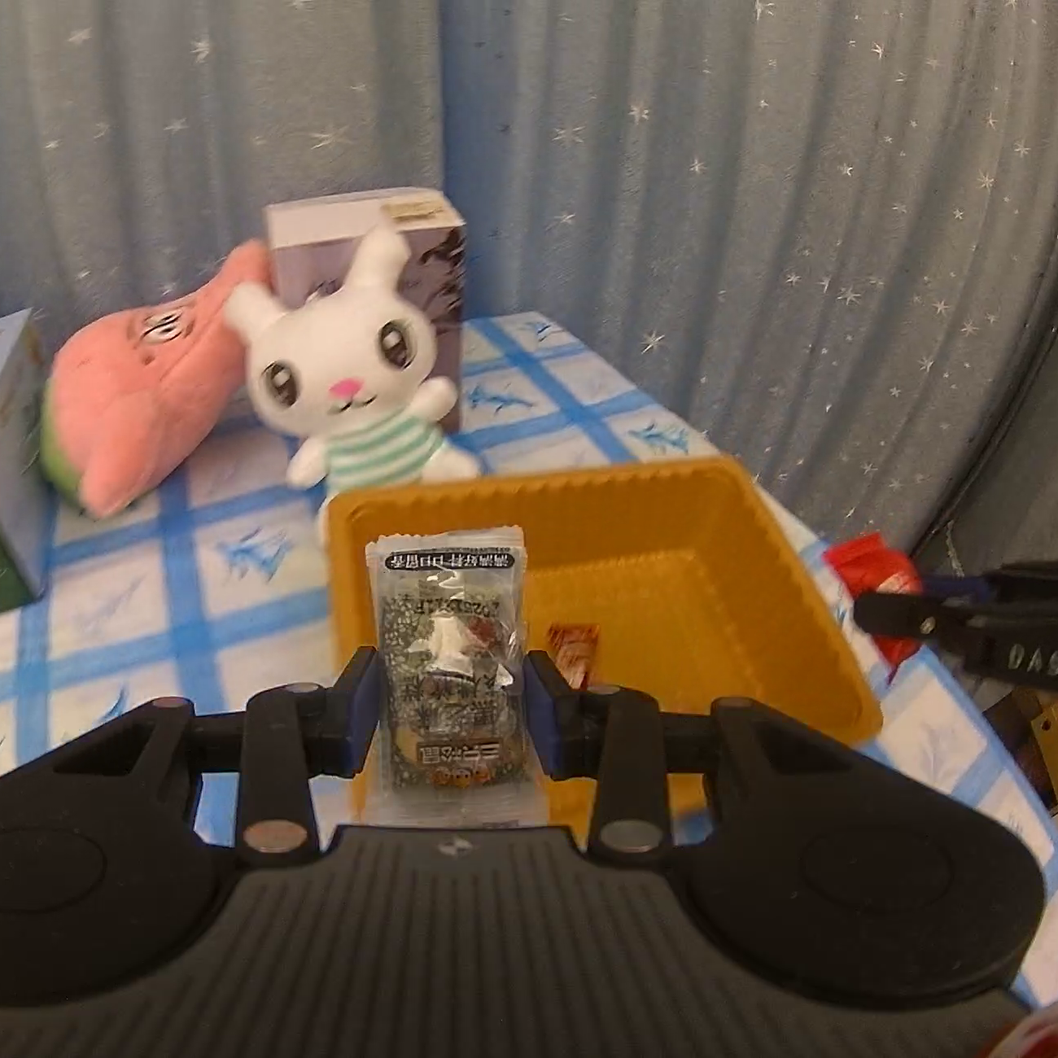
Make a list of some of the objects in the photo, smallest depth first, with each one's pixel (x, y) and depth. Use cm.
- white bunny plush: [346, 372], 35.4 cm
- purple box: [312, 242], 36.6 cm
- pink plush toy: [130, 395], 38.0 cm
- orange plastic tray: [696, 595], 38.8 cm

